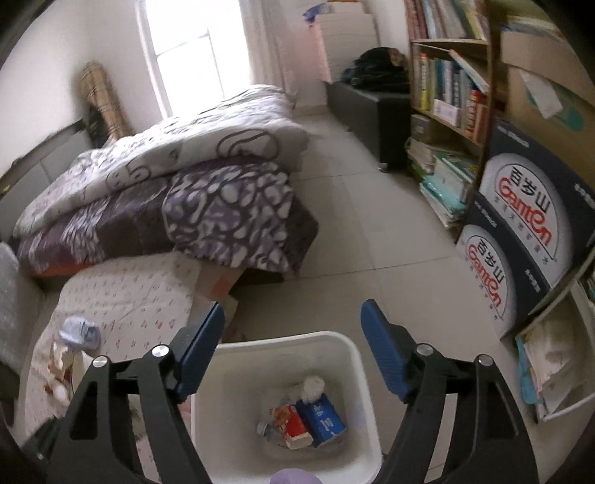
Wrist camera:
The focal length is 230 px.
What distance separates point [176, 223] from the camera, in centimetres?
approx. 44.6 centimetres

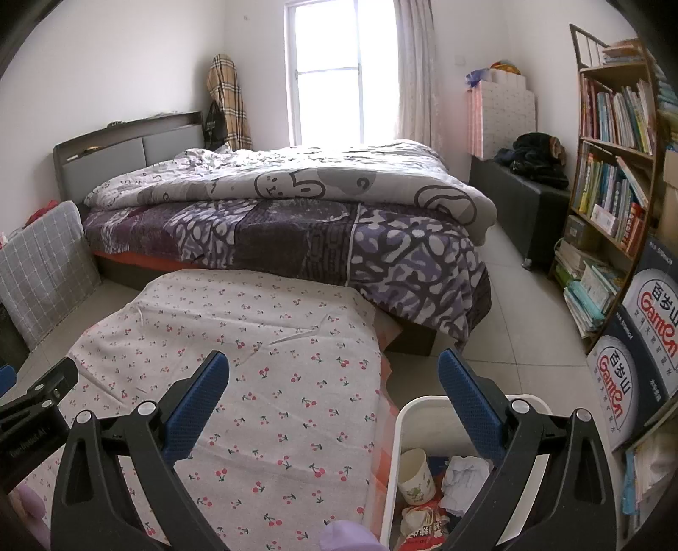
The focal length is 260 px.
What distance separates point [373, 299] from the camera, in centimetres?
approx. 50.6 centimetres

